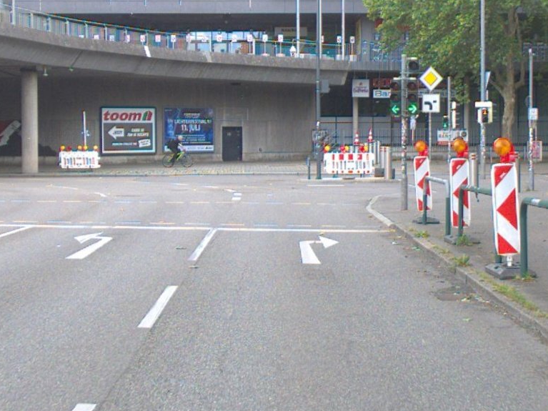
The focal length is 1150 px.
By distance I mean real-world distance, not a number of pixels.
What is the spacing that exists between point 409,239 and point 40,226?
23.9 feet

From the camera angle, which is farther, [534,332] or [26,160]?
[26,160]

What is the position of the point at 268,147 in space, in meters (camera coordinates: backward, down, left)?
(-75.77, -3.65, 0.32)

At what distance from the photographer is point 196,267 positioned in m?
15.0

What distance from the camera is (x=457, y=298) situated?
12.6 metres

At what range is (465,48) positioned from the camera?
2822 inches

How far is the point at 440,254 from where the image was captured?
16547mm

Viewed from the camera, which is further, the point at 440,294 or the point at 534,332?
the point at 440,294

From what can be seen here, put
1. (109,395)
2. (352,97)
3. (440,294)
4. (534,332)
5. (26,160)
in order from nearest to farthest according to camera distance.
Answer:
1. (109,395)
2. (534,332)
3. (440,294)
4. (26,160)
5. (352,97)

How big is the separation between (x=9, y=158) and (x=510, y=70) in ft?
98.4

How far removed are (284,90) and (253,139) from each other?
394 cm

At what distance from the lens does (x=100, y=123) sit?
225ft

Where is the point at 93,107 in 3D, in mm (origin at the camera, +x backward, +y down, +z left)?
(-68319, -5503, 10694)

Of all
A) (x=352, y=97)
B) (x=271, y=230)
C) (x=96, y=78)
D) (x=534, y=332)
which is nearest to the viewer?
(x=534, y=332)

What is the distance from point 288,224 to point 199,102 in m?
49.3

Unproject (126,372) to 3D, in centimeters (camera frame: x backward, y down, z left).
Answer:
(-801, 109, 101)

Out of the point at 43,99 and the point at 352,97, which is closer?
the point at 43,99

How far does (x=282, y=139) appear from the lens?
251 ft

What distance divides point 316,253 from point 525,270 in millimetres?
4771

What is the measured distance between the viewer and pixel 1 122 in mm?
68233

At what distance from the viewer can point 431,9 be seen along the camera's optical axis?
6400 cm

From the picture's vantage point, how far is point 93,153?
6047 centimetres

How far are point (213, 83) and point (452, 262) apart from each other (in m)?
58.5
